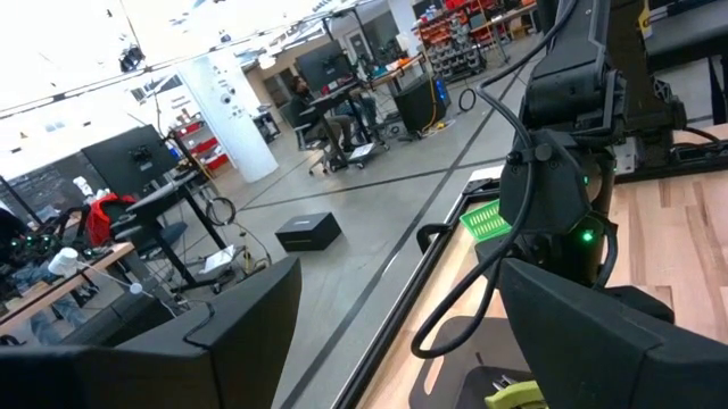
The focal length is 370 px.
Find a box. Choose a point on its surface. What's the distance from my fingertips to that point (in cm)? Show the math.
Where the fingertips would meet: pixel (401, 273), depth ~ 11.0 cm
Box: pixel (309, 232), depth ~ 293.9 cm
Ahead = object depth - fingertip depth = 293.9 - 11.0 = 282.9 cm
Right of the fingertips ~ -46.5 cm
Down from the fingertips ~ 16.3 cm
Distance = sqrt(ahead**2 + right**2 + down**2) = sqrt(282.9**2 + (-46.5)**2 + 16.3**2) = 287.2 cm
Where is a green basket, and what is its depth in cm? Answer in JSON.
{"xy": [484, 222], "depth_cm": 69.6}
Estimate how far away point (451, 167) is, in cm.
316.3
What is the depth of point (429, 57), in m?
4.56
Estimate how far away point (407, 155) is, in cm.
399.7
